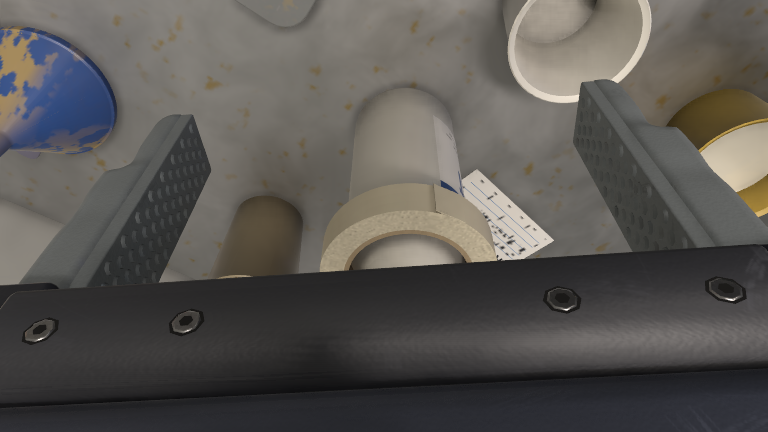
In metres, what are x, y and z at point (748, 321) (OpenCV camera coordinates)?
(0.044, 0.013, 0.066)

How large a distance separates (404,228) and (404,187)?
2.5 centimetres

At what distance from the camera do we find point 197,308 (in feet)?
0.249

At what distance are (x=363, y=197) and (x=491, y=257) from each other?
3.37 inches

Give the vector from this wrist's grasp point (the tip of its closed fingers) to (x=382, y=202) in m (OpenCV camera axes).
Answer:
(-0.001, 0.018, 0.153)

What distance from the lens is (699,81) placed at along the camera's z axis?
44.4cm

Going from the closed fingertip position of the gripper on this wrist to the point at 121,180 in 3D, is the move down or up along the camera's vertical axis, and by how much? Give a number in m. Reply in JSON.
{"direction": "down", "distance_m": 0.018}

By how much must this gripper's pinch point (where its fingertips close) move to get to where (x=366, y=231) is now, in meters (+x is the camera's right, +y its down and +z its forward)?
(-0.011, 0.035, 0.155)

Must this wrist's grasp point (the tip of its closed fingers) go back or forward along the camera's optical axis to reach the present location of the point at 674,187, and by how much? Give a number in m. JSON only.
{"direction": "back", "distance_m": 0.053}

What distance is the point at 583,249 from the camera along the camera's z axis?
0.571 m

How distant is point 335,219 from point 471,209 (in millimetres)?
83

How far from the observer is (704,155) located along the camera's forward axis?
45.1 cm

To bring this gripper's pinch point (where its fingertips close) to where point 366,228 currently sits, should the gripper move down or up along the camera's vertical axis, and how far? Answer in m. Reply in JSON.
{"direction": "down", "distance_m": 0.033}

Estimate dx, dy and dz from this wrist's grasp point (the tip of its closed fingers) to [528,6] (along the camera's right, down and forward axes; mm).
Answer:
(87, -101, 169)

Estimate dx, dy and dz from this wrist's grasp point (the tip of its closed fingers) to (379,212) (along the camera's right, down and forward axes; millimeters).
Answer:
(-3, 24, 147)

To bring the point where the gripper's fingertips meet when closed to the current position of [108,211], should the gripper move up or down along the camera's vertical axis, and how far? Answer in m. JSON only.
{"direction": "down", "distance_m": 0.025}

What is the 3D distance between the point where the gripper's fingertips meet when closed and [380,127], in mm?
249

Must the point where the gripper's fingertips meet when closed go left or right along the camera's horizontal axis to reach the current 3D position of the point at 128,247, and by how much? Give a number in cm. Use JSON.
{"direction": "left", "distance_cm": 5.6}

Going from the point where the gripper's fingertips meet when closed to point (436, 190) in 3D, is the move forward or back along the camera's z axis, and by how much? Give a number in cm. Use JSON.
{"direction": "forward", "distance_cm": 15.9}

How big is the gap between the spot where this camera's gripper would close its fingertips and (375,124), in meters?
0.257
